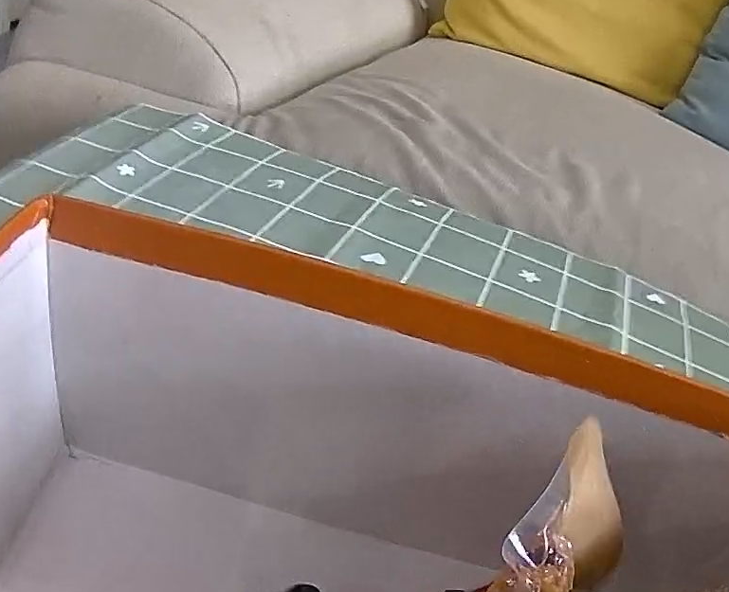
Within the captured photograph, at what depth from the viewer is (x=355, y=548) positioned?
0.252 m

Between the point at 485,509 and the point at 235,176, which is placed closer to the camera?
the point at 485,509

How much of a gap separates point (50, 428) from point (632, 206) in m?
0.518

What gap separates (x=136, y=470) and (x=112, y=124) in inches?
13.86

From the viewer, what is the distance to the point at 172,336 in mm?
228

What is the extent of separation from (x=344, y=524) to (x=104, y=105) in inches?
20.14

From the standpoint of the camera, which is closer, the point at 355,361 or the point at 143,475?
the point at 355,361

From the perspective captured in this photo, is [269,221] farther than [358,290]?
Yes

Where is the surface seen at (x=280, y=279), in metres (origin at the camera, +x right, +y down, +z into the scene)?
(-0.025, -0.005, 0.210)

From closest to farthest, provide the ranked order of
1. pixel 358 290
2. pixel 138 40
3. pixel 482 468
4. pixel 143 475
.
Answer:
pixel 358 290, pixel 482 468, pixel 143 475, pixel 138 40

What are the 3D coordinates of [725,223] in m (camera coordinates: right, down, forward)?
(0.348, -0.084, 0.632)

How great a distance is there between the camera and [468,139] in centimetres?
63.1

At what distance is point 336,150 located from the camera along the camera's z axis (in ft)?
1.918

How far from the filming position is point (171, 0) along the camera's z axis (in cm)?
64.6

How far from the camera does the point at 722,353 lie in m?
0.447

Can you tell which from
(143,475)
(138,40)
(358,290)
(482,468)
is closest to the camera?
(358,290)

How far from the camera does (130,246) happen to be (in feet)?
0.702

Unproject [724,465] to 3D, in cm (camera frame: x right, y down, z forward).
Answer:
(11.9, 5.4, 20.7)

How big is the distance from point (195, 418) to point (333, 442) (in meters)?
0.051

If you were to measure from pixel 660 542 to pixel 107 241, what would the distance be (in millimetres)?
218

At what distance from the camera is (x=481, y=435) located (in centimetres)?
22.3

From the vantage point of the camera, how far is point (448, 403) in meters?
0.219

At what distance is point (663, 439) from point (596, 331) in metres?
0.226
